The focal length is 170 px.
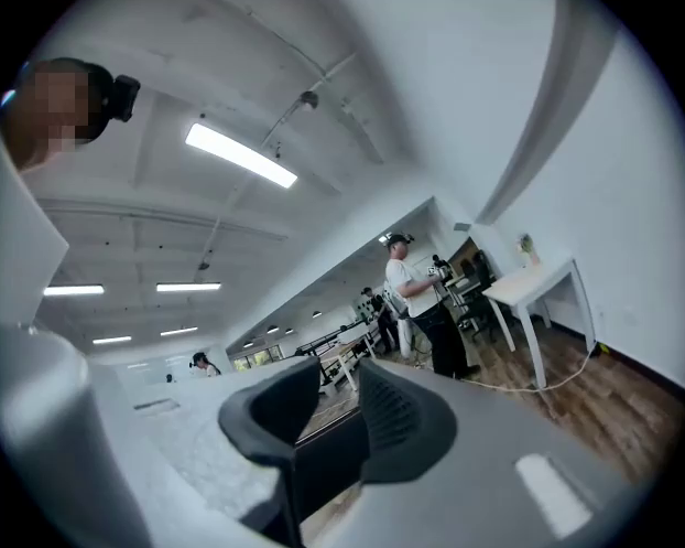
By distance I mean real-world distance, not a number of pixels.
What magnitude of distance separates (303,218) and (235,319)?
13.448ft

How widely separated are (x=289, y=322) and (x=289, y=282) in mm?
2512

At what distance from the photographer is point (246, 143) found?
1202 mm

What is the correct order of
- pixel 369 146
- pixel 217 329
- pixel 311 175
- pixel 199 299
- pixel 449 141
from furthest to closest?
pixel 217 329, pixel 199 299, pixel 311 175, pixel 369 146, pixel 449 141

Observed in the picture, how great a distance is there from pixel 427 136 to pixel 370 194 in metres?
1.40

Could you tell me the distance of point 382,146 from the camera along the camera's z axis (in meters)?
2.24

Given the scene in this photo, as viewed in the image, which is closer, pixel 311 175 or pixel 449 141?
pixel 449 141

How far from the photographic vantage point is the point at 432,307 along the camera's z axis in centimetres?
145.5

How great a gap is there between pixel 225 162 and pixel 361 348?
5001 millimetres

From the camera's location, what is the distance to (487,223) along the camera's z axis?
1.70 m

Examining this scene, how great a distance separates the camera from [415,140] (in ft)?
5.60

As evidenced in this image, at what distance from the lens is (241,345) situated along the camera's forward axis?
507.3cm

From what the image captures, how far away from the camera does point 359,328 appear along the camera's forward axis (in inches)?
144.47

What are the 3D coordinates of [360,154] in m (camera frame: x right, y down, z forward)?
(0.314, -2.035, 2.484)

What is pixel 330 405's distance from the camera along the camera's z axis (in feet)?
7.84

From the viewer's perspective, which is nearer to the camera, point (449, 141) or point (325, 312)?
point (449, 141)

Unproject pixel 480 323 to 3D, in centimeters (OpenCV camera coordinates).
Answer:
(228.1, 81.4, 222.4)

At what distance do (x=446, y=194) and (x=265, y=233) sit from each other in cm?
332.0

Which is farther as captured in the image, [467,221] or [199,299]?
[199,299]

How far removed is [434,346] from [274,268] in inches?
141.94

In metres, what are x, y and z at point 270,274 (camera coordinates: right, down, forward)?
(-1.792, -0.001, 3.930)

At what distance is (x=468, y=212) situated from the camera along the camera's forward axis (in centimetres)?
177.2

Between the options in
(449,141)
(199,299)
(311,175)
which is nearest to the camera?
(449,141)
